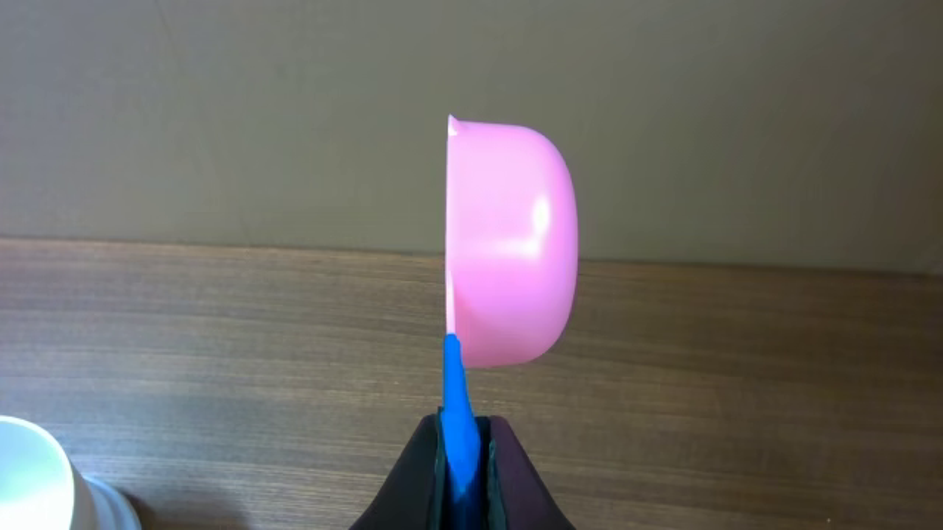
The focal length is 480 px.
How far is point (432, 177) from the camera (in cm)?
45.1
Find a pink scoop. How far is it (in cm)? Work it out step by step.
Position in the image: (512, 245)
Edges: (447, 241), (576, 241)
Apparent size = 576 - 447 = 129 px
True size ≈ 3.1 cm
Distance = focal length * true size / apparent size = 480 * 3.1 / 129 = 11.5 cm
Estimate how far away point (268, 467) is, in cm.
36.5
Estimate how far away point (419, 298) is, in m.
0.482
